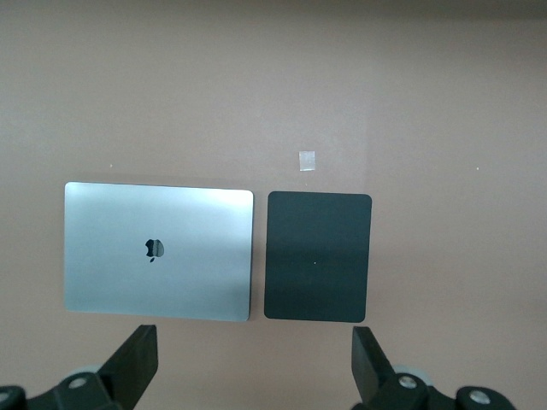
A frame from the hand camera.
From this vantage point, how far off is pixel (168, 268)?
Roughly 53.4 cm
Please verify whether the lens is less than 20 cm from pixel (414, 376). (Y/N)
Y
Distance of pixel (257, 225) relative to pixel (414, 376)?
Roughly 43.3 cm
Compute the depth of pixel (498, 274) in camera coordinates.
Roughly 52.1 cm
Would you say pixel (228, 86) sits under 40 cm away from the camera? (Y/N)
N
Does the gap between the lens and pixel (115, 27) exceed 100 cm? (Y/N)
N
